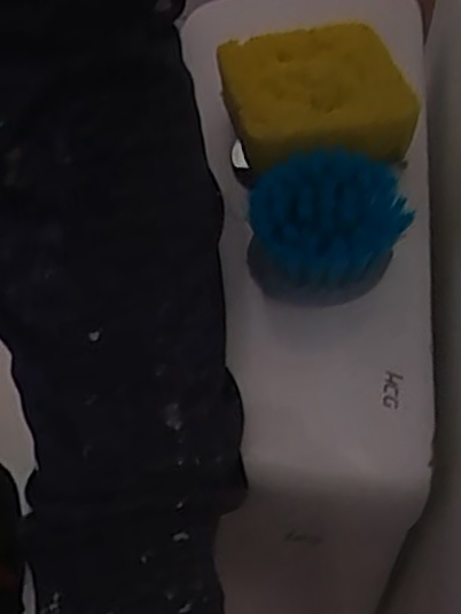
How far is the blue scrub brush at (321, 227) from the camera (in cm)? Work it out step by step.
Edges: (248, 219), (413, 219)
Real span across the line of sight: about 6.9 cm
Apparent span = 413 - 248 = 165 px
Focal length: about 770 px
Depth = focal length * real span / apparent span = 770 * 6.9 / 165 = 32.2 cm
